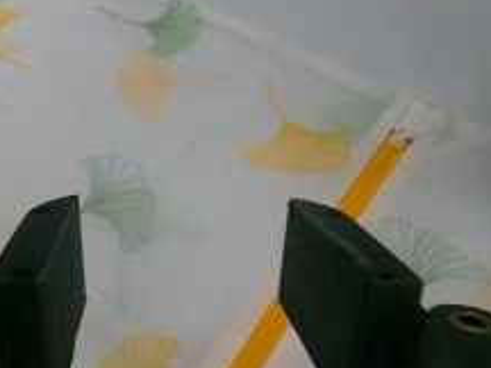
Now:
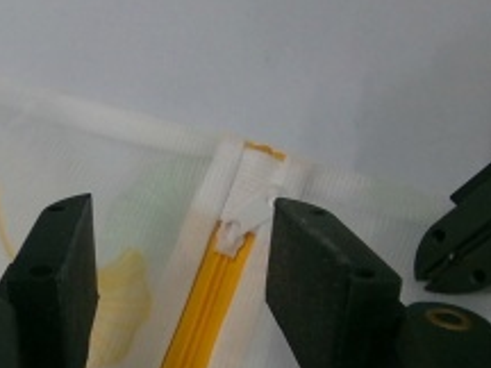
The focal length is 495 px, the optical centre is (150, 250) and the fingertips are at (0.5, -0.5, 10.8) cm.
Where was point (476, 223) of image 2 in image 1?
out of view
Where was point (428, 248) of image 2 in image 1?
out of view
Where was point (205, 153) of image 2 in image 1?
[389, 97]
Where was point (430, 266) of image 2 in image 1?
out of view
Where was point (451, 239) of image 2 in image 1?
out of view
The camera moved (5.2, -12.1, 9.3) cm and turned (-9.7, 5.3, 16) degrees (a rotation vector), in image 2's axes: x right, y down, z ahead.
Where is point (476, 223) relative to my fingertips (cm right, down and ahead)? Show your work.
Same point in image 1: out of view, so can't triangulate
Depth by eye ≈ 11.3 cm
Right of the camera = (x − centre x) × depth / focal length = (476 − 150) × 11.3 / 495 = 7.4 cm
Down from the camera = (y − centre y) × depth / focal length = (223 − 250) × 11.3 / 495 = -0.6 cm
Offset = (right, down, depth) − fingertips = (7.4, -0.6, 11.3) − (0.5, -0.5, 10.8) = (6.9, -0.1, 0.5) cm
Between the fingers? no
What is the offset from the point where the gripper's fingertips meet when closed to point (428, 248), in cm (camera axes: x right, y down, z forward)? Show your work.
Same point in image 1: out of view, so can't triangulate
Depth by eye ≈ 12.0 cm
Right of the camera = (x − centre x) × depth / focal length = (428 − 150) × 12.0 / 495 = 6.7 cm
Down from the camera = (y − centre y) × depth / focal length = (248 − 250) × 12.0 / 495 = 0.0 cm
Offset = (right, down, depth) − fingertips = (6.7, 0.0, 12.0) − (0.5, -0.5, 10.8) = (6.2, 0.5, 1.2) cm
Between the fingers? no
